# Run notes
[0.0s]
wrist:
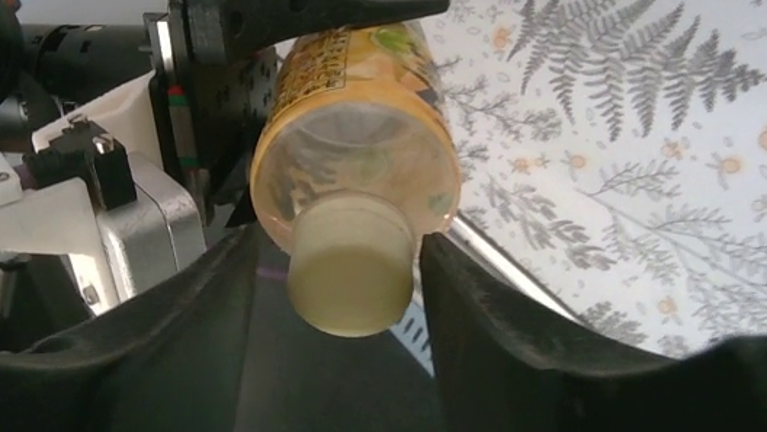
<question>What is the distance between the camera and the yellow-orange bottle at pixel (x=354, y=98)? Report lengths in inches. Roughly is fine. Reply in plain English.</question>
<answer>Maybe 6 inches.</answer>
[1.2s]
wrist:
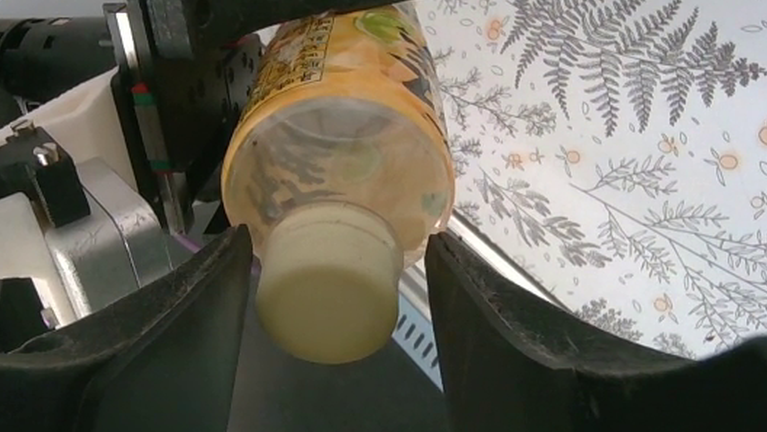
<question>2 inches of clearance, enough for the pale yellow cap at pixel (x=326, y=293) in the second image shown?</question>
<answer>yes</answer>
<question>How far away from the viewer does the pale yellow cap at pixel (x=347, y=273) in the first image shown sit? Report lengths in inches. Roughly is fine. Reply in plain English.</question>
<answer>5 inches or so.</answer>
